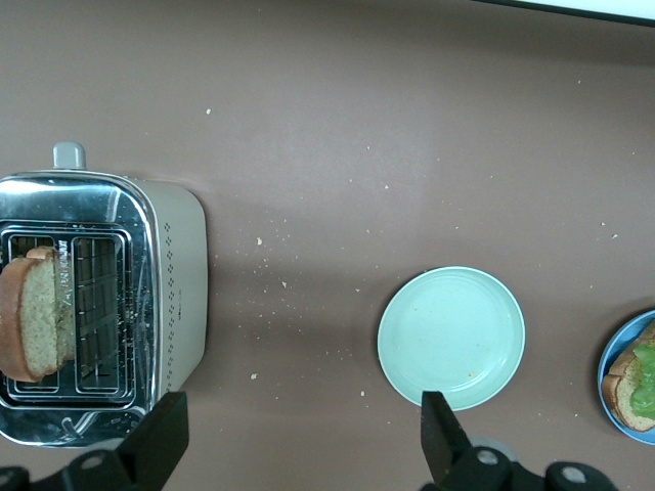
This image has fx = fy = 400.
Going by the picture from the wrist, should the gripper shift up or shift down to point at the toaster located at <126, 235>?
Up.
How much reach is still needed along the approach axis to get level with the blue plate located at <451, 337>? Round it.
37 cm.
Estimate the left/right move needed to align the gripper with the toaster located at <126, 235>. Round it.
Left by 16 cm.
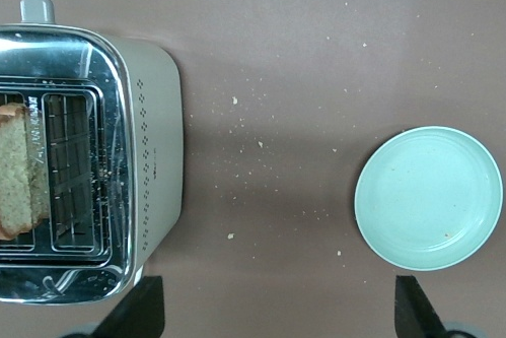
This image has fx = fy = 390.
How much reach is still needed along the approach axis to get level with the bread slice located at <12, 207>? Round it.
15 cm.
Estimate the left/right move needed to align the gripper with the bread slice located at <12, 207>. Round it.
Left by 22 cm.
